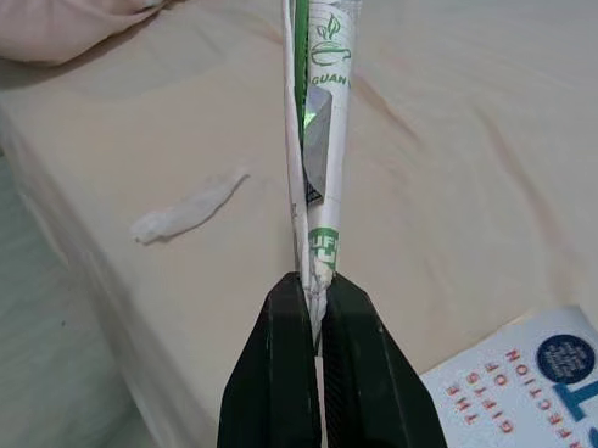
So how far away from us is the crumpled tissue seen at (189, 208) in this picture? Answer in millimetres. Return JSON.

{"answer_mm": 474}

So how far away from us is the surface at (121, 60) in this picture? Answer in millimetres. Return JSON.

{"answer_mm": 633}

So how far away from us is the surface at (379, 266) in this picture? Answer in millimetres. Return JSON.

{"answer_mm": 434}

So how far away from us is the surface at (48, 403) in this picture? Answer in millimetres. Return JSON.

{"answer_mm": 832}

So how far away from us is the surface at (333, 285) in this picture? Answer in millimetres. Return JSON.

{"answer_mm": 95}

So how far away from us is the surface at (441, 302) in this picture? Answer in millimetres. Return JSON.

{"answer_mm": 411}

